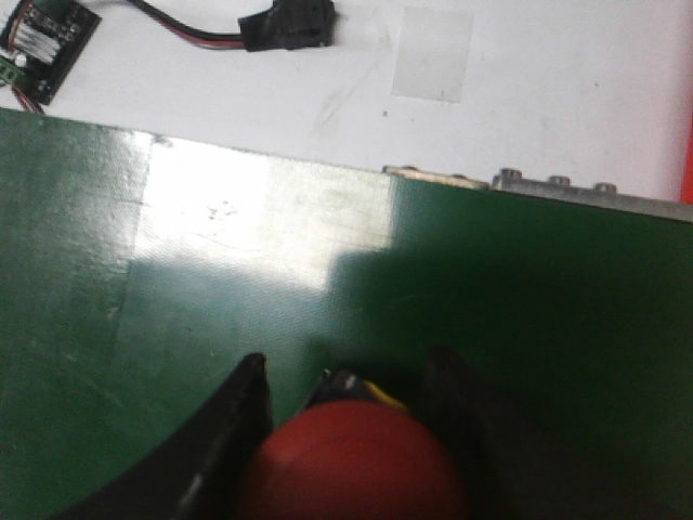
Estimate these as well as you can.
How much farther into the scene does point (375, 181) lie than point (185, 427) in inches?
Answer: 3.0 inches.
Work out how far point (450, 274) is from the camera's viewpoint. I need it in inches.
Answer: 6.2 inches.
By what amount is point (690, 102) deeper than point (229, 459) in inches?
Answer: 5.7 inches.
